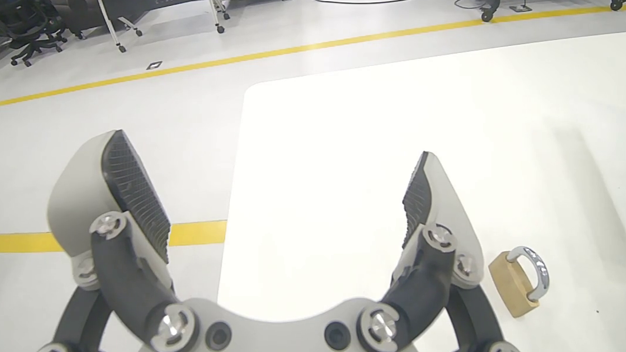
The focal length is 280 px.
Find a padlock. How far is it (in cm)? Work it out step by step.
Location: (516, 291)
Edges: (508, 252), (536, 307)
Size in the image = √((536 - 508)² + (307 - 252)²) = 62 px
Physical size ≈ 4.4 cm
Distance = focal length × physical size / size in the image = 280 × 4.4 / 62 = 19.9 cm
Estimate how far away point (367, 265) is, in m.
0.274
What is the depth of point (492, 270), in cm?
24.0
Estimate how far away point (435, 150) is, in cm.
35.3
